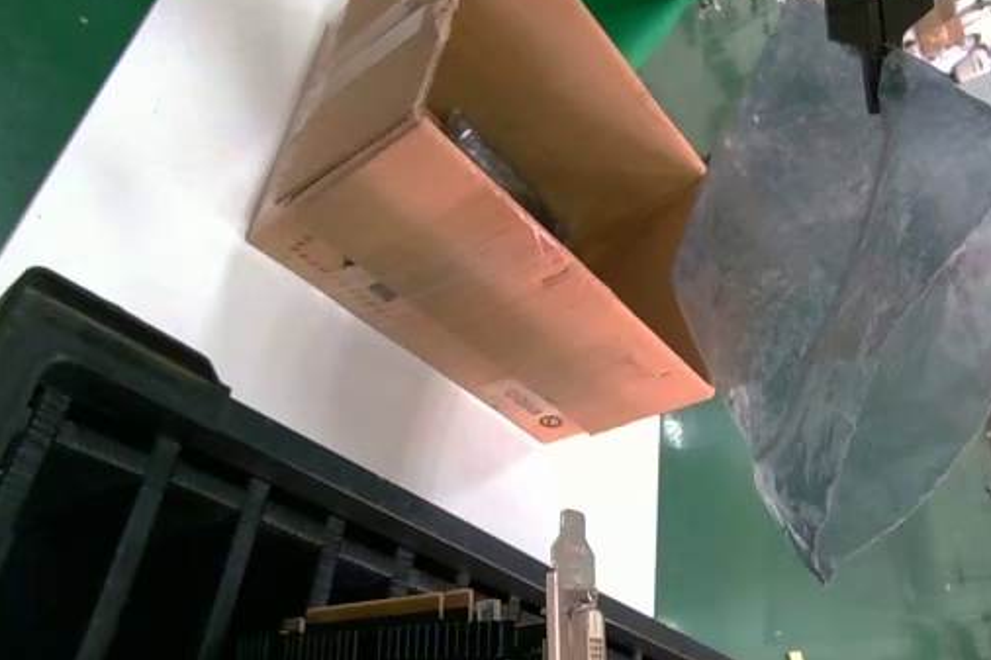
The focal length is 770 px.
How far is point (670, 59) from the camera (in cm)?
329.4
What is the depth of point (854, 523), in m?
0.264
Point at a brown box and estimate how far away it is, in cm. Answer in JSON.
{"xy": [568, 337], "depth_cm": 54.0}
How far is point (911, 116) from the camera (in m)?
0.247
